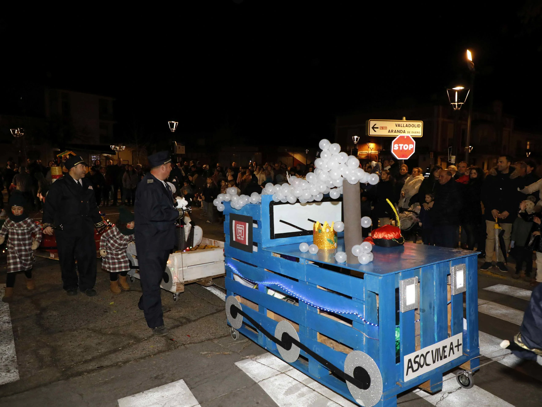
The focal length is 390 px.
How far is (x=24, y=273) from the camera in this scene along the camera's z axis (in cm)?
692

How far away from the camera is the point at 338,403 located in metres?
3.37

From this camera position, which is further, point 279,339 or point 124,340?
point 124,340

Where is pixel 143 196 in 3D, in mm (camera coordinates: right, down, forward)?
(-1562, -81, 4809)

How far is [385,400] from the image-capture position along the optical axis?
2.91 meters

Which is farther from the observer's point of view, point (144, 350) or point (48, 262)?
point (48, 262)

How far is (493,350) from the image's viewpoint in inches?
172

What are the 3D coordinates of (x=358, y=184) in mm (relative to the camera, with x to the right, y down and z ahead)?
(771, -170, 3438)

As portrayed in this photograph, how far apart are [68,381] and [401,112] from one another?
132 ft

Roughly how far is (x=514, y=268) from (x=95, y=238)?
8.40 m

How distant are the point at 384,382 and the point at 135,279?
5314 mm

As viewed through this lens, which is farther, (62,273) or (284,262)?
(62,273)

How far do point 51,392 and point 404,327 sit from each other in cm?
317

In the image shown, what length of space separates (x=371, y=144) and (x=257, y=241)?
37.4 m

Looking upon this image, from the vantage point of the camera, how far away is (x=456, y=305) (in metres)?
3.40

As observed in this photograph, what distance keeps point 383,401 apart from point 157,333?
2922mm

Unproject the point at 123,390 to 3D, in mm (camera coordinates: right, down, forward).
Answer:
(-1345, 1709, 3604)

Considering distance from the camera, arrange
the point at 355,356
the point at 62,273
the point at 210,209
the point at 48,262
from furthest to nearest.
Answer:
the point at 210,209, the point at 48,262, the point at 62,273, the point at 355,356

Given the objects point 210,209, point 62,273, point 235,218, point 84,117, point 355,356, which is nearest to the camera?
point 355,356

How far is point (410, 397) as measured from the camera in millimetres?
3481

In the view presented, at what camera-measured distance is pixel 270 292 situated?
4.21 metres

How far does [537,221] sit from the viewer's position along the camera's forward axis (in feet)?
22.3

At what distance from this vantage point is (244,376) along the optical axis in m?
3.84
